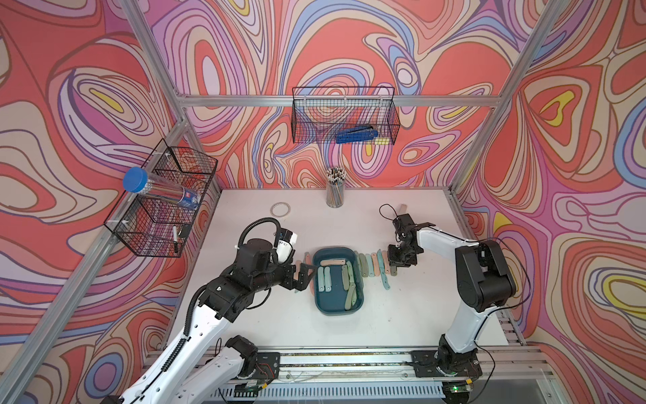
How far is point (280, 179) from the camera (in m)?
1.224
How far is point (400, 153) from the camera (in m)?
1.126
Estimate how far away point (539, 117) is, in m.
0.767
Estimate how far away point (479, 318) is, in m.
0.548
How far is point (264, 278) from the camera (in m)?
0.571
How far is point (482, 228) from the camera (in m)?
1.053
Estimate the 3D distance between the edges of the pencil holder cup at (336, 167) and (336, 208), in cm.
19.7
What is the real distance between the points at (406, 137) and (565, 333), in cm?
81.9
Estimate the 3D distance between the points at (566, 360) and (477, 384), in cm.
25.1
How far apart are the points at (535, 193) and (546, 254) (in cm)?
19.2
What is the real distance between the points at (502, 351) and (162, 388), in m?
0.933
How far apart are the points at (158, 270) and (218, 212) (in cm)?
37.2
